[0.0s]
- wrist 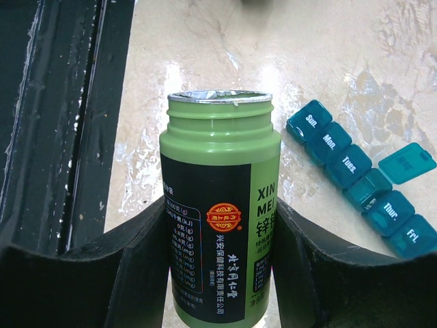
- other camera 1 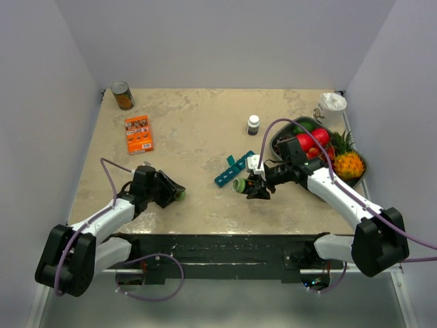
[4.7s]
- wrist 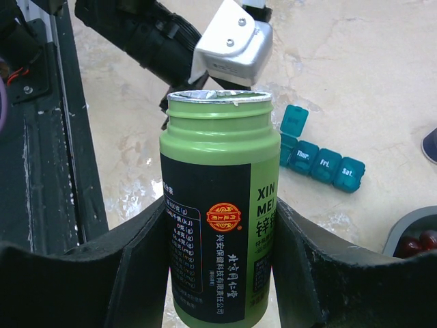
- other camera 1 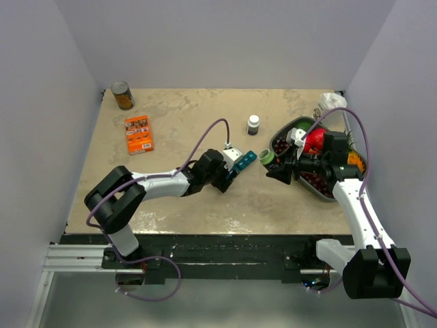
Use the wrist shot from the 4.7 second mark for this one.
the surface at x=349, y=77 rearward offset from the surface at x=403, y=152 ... 5.4cm
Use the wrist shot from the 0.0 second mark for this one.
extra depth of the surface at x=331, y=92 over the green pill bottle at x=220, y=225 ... 19.3cm
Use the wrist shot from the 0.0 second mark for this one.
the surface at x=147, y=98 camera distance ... 28.9cm
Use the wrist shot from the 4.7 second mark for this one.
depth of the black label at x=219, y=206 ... 9.6cm
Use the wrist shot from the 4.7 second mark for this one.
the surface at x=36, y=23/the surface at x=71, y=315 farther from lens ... the surface at x=36, y=23
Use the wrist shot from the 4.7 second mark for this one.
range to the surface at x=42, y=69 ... 47.3cm
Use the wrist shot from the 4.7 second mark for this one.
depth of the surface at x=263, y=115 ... 9.5cm
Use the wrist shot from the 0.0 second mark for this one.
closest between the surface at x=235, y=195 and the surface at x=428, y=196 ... the surface at x=235, y=195
